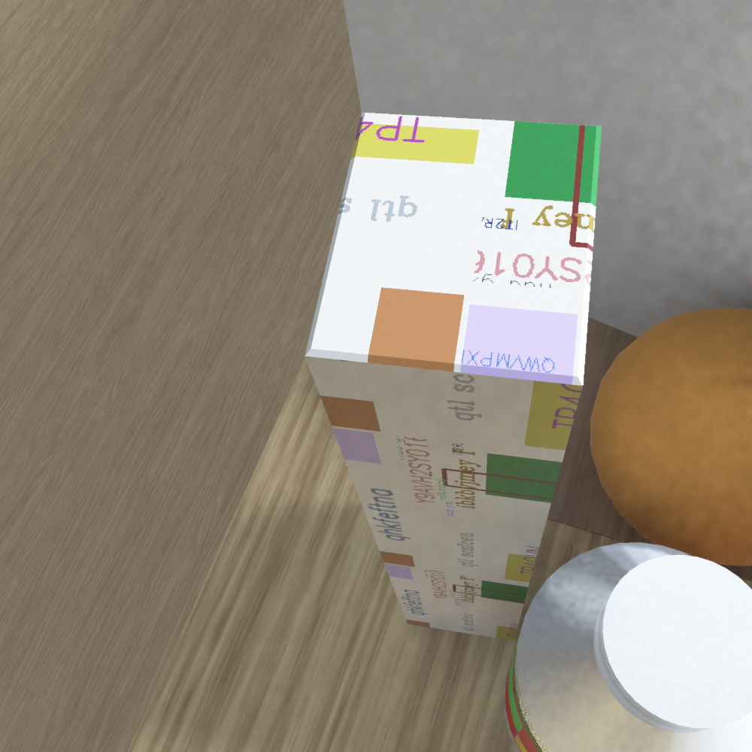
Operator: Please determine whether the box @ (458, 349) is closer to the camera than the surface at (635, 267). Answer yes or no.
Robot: Yes.
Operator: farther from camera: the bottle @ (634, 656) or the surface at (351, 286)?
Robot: bottle @ (634, 656)
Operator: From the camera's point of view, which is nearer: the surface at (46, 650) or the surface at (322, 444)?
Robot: surface at (322, 444)
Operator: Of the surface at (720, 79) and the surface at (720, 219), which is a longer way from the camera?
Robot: surface at (720, 219)
